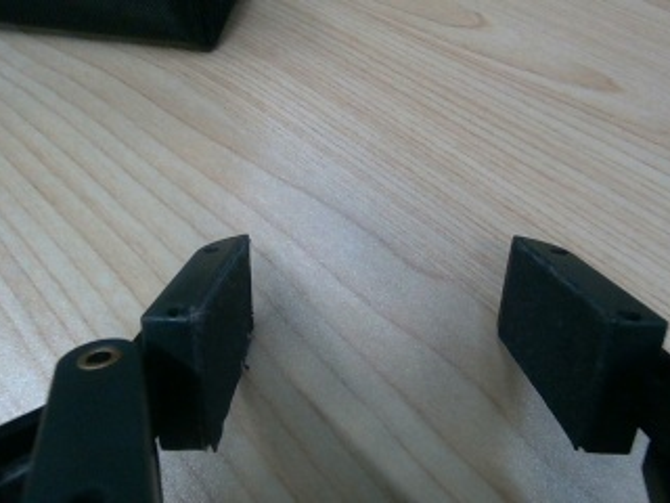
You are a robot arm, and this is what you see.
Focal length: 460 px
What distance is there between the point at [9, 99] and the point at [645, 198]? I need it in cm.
Straight line: 19.5 centimeters.

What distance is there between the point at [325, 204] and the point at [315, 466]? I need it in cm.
Straight line: 6.5 centimeters.

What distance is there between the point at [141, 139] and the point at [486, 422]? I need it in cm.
Straight line: 12.1 centimeters.

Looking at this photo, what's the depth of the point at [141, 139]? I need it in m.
Roughly 0.137 meters from the viewpoint.

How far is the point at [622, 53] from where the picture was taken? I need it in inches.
6.1 inches or so.

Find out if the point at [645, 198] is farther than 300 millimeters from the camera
No

